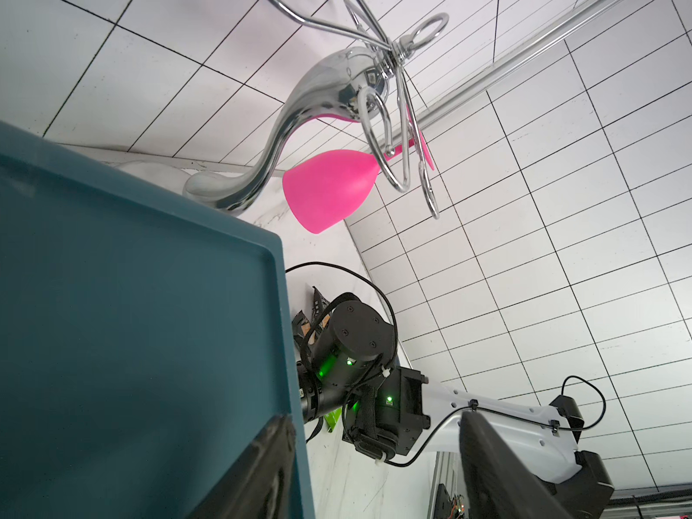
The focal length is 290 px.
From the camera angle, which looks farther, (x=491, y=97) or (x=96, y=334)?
(x=491, y=97)

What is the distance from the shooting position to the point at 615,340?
2.097 feet

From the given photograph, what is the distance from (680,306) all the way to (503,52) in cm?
64.8

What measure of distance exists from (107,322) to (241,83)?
0.36m

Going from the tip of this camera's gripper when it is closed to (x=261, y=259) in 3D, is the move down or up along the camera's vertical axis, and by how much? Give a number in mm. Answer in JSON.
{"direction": "up", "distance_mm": 51}

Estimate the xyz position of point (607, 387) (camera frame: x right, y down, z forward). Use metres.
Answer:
(0.637, 0.292, 0.660)

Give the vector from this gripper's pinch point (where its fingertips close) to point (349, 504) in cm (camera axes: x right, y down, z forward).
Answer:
(-0.1, 28.3, 32.7)

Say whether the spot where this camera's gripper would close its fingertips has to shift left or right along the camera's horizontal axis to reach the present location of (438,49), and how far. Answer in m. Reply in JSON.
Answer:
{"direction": "right", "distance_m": 0.151}

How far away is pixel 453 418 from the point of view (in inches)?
11.62

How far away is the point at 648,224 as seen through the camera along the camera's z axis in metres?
0.58

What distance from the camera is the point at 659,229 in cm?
58.0

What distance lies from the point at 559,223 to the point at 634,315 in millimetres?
258

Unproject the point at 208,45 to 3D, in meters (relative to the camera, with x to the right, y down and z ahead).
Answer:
(-0.137, -0.202, 0.303)

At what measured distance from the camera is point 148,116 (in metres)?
0.35

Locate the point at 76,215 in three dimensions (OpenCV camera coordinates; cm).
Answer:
(-8.1, -1.2, 9.4)

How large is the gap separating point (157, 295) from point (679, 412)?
1.03 m

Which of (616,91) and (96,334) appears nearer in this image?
(96,334)

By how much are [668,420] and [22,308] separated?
1051mm

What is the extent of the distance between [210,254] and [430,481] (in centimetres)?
75.0

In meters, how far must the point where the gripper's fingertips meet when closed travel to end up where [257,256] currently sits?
0.09

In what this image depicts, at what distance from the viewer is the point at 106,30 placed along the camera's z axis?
0.25 meters

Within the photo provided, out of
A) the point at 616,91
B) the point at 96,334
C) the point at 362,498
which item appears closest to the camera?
the point at 96,334

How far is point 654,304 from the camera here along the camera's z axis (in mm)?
597

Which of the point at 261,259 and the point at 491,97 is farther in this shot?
the point at 491,97

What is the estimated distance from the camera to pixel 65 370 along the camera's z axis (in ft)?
0.26

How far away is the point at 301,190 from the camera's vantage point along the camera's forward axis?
362mm

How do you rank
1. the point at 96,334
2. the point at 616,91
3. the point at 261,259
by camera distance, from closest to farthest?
the point at 96,334, the point at 261,259, the point at 616,91
